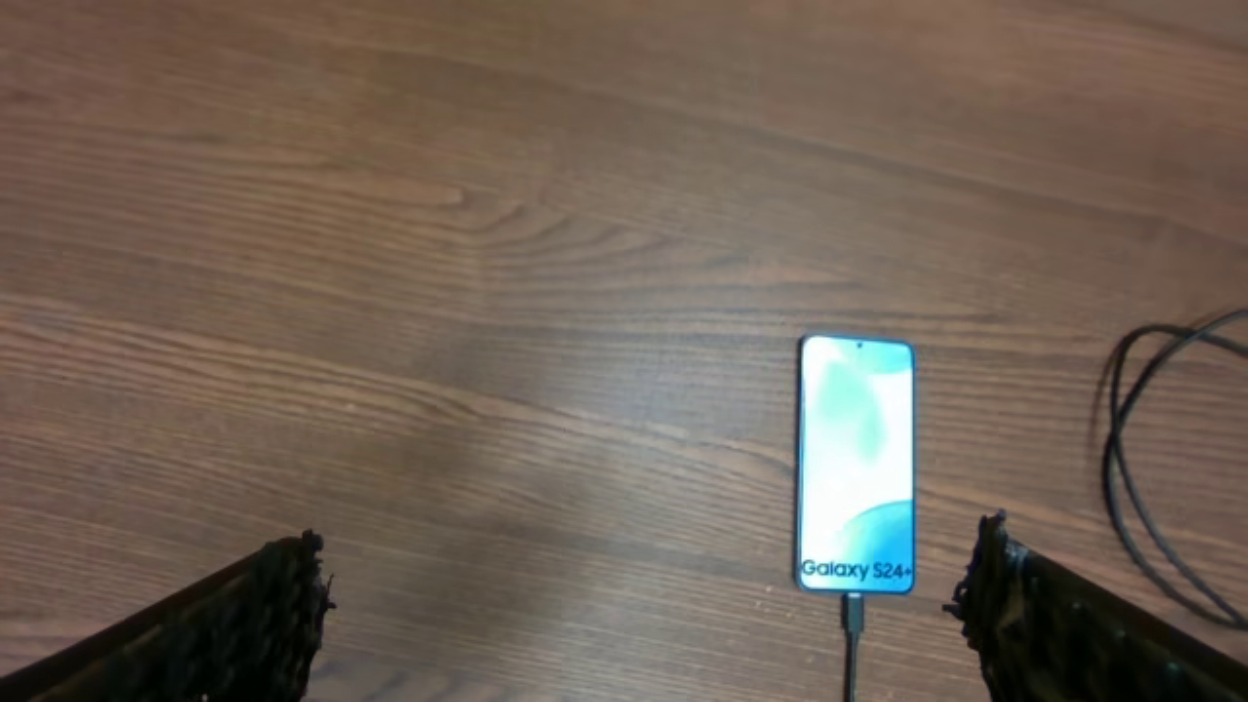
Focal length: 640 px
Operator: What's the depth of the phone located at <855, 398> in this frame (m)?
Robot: Roughly 0.399m.
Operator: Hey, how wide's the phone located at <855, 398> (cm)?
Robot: 7.5cm, roughly.
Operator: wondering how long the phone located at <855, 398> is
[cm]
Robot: Around 15.6cm, longest side.
